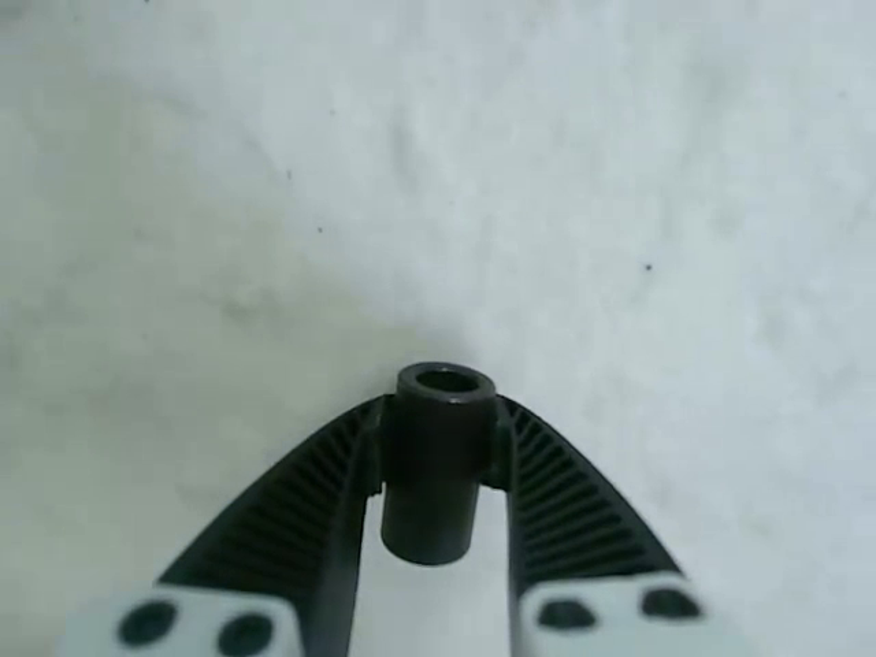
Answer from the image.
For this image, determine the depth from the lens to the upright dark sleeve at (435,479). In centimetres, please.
approx. 11.4 cm
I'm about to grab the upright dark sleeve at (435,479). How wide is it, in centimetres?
approx. 2.2 cm
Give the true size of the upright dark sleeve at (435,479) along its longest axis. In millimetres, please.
approx. 38 mm
